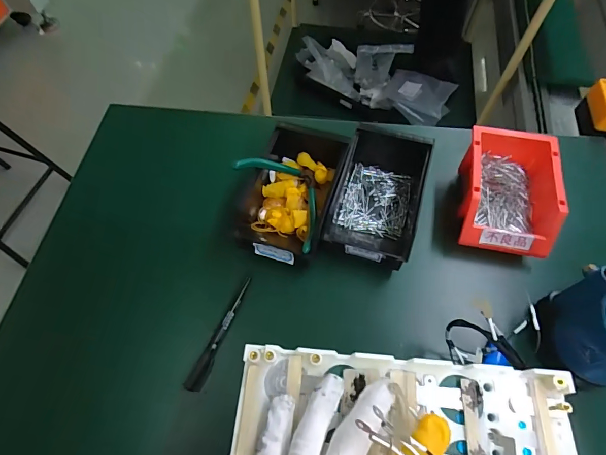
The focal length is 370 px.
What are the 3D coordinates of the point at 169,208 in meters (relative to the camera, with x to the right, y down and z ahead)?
(-0.264, -0.037, 0.740)

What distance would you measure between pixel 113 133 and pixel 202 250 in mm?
288

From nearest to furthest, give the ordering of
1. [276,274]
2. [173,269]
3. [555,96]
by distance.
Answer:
[276,274] → [173,269] → [555,96]

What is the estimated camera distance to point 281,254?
463 millimetres

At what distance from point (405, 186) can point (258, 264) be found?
23.8cm

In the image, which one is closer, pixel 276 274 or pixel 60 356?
pixel 276 274

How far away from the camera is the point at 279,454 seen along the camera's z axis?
242 millimetres

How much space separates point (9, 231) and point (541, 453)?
1.581 meters

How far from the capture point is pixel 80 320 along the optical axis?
0.567m

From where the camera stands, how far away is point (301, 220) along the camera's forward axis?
48.9 cm

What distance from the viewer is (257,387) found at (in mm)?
275

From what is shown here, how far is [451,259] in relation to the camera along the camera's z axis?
0.502 meters

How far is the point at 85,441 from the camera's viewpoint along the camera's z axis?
0.580m

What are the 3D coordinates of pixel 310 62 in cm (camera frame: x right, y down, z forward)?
(3.1, -69.2, 156.7)

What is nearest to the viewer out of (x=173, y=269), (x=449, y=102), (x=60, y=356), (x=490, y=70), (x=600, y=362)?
(x=600, y=362)

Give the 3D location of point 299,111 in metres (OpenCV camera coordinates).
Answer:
(-0.016, -0.498, 1.607)

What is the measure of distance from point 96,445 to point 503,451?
1.998 ft

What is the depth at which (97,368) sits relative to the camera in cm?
60.6

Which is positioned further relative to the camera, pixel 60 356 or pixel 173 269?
pixel 173 269

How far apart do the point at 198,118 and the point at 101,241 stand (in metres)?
0.334

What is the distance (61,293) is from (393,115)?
4.133 feet

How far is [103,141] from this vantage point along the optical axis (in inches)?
23.96

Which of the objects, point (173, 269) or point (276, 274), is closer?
point (276, 274)
